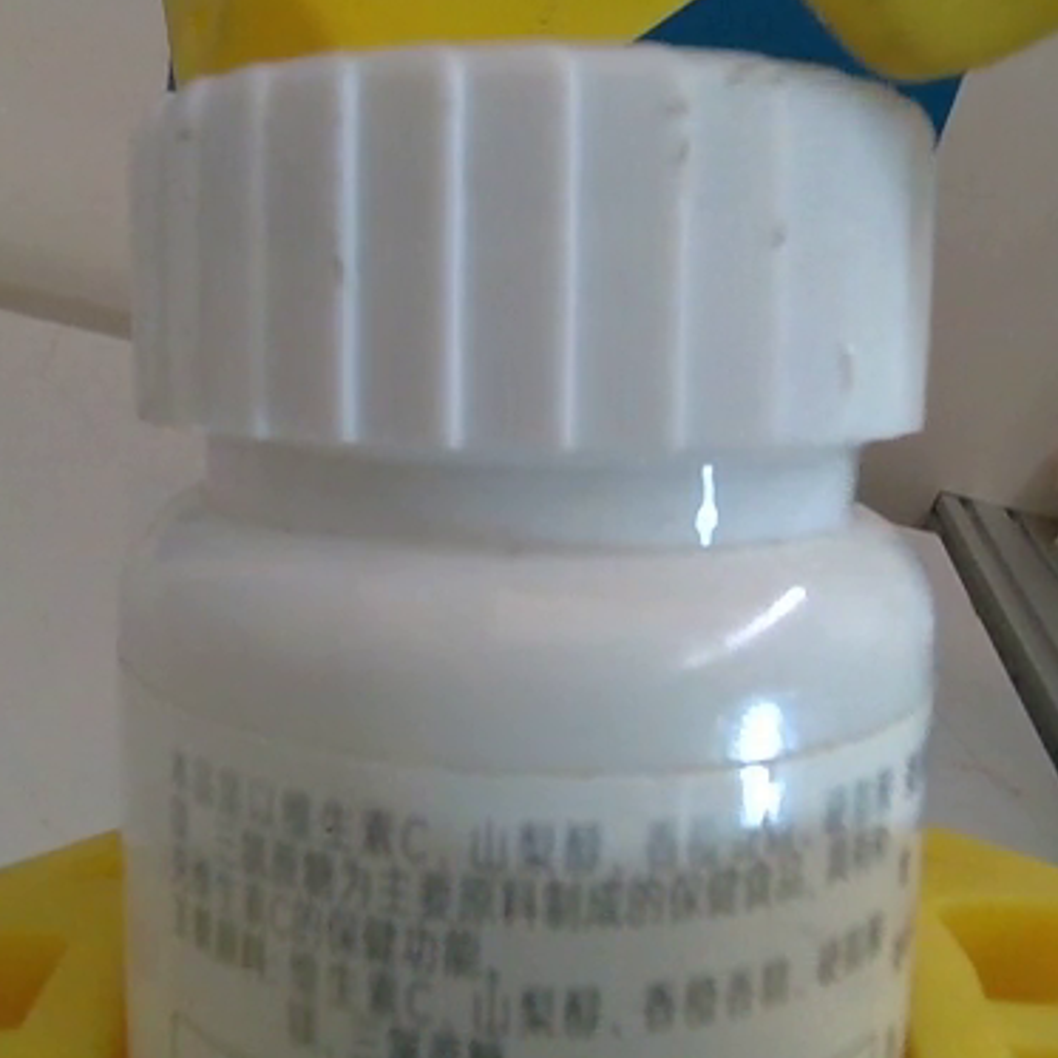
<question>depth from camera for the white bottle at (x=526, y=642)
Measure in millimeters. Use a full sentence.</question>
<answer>The range from the camera to the white bottle at (x=526, y=642) is 47 mm.</answer>
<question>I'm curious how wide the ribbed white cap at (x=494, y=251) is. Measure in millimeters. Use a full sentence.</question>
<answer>Edge to edge, the ribbed white cap at (x=494, y=251) spans 16 mm.</answer>
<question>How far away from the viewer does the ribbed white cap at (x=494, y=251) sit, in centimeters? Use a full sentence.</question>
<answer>In this image, the depth of the ribbed white cap at (x=494, y=251) is roughly 4.4 cm.</answer>
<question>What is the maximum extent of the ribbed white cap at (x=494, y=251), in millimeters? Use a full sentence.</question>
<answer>Physically, the ribbed white cap at (x=494, y=251) is about 40 mm in length.</answer>
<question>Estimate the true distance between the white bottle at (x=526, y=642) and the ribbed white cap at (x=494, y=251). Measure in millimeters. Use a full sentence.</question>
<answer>Measured point to point, the white bottle at (x=526, y=642) and the ribbed white cap at (x=494, y=251) are 16 mm apart.</answer>
